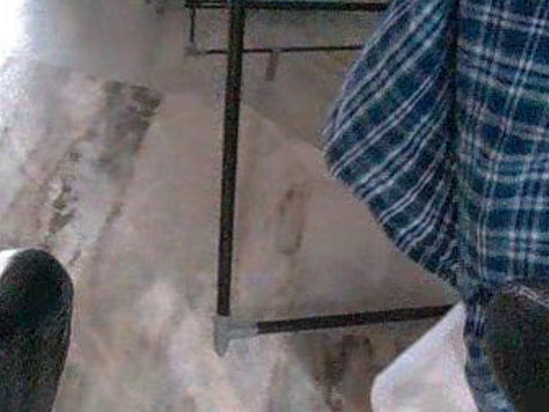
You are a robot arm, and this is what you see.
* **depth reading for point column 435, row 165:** 16 inches.
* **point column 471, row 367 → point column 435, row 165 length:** 5 inches.
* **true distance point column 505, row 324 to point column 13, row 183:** 40 inches.
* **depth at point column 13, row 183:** 40 inches.
